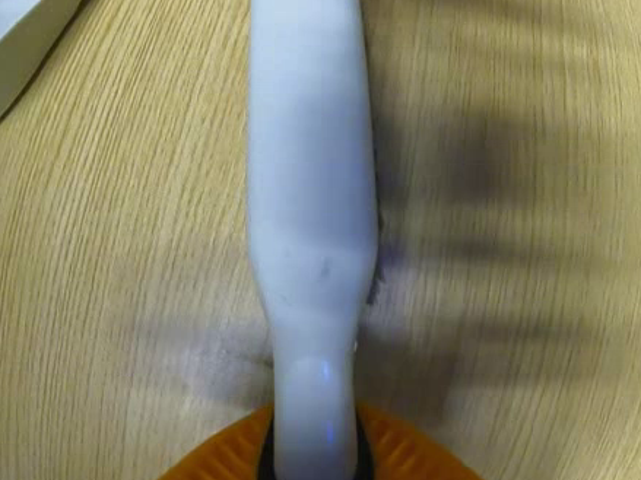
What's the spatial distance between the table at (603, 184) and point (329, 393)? 13.6 centimeters
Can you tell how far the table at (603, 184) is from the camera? The table at (603, 184) sits about 15.7 centimeters away.
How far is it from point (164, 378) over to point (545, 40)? ~21.4 centimeters
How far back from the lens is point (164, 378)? Approximately 15.8 centimeters.
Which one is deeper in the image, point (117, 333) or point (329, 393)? The more distant is point (117, 333).
